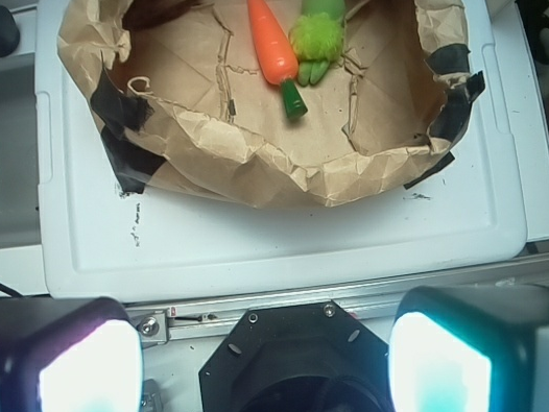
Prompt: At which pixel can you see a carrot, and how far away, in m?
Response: [271, 38], 0.275 metres

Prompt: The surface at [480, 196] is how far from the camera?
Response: Approx. 0.291 metres

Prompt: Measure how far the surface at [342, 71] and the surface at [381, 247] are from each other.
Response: Approx. 0.153 metres

